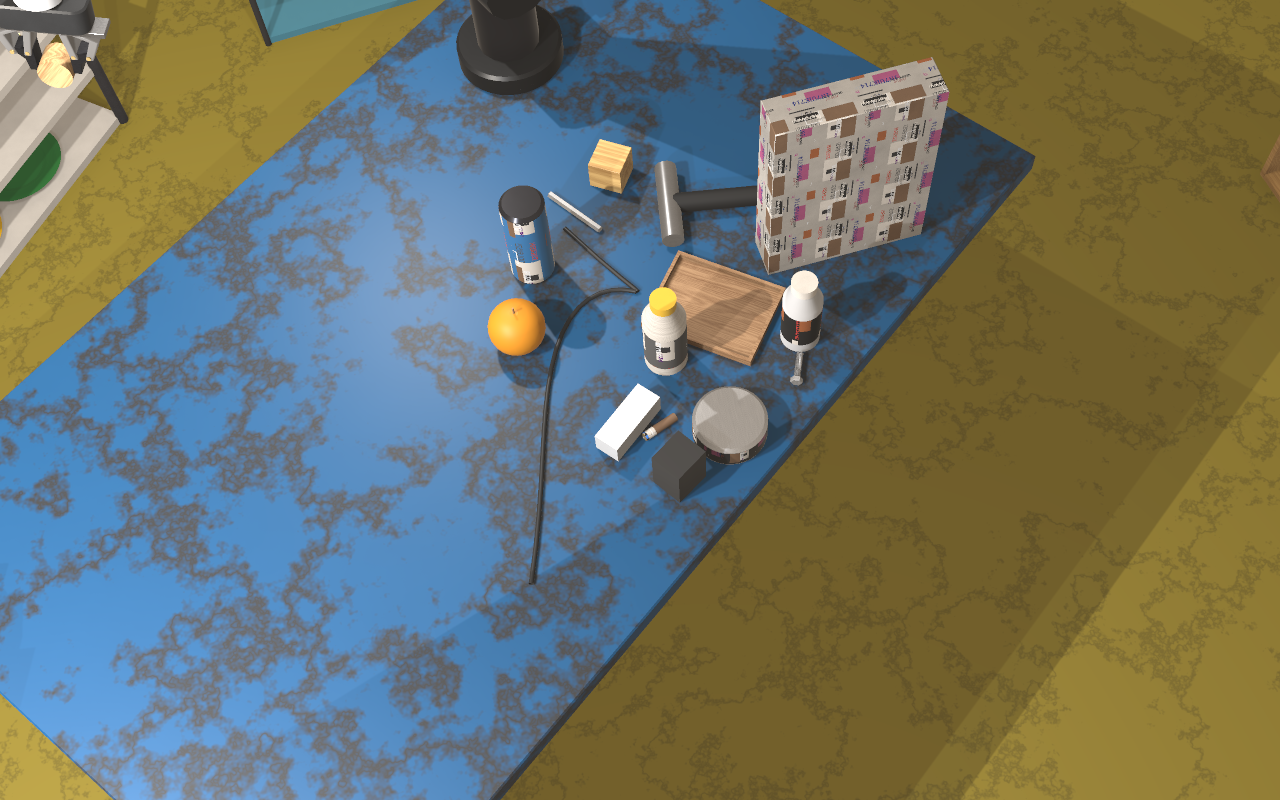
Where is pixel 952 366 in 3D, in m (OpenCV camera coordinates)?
(0.545, -0.058, 2.716)

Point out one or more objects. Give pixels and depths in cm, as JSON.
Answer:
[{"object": "cube", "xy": [610, 166], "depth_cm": 189.7}, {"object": "cylinder", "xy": [56, 66], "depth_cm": 155.2}]

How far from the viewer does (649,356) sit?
70.06 inches

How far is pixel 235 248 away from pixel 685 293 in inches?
21.96

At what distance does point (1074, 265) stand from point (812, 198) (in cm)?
120.9

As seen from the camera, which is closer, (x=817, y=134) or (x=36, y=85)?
(x=817, y=134)

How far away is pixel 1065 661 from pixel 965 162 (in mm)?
920

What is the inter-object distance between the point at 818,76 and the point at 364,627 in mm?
906

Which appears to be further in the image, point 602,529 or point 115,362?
point 115,362

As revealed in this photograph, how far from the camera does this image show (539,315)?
179.3 centimetres

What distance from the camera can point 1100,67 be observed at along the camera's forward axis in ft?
9.895

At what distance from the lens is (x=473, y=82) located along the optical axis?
201.2 cm

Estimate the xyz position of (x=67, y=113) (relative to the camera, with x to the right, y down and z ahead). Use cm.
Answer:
(-112.1, -56.1, 305.1)

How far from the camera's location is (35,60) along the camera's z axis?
155.3cm

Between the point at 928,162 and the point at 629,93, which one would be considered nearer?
the point at 928,162

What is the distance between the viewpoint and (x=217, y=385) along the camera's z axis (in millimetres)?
1823

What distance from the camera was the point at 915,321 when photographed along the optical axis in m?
2.762

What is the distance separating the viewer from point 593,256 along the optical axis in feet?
6.173
